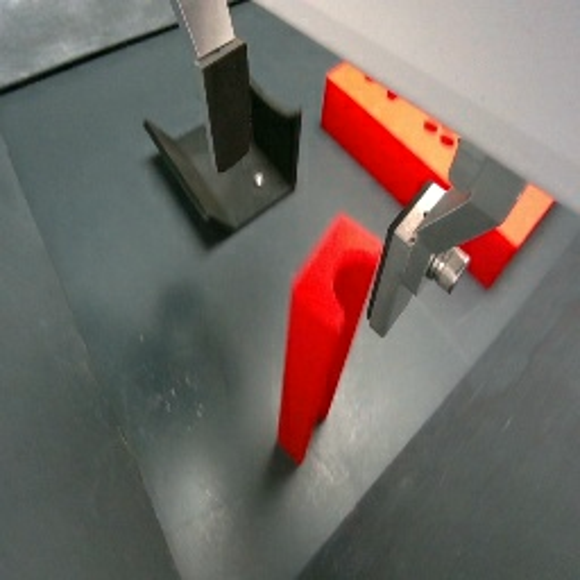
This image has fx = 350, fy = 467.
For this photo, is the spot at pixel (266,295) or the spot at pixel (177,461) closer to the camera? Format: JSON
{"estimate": "spot at pixel (177,461)"}
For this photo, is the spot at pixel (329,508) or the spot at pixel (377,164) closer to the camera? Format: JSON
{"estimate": "spot at pixel (329,508)"}
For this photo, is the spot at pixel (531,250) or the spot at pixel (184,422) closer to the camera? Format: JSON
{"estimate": "spot at pixel (184,422)"}
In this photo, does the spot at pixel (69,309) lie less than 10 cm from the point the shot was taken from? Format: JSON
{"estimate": false}
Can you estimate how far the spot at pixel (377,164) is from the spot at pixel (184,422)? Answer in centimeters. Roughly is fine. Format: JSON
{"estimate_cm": 27}
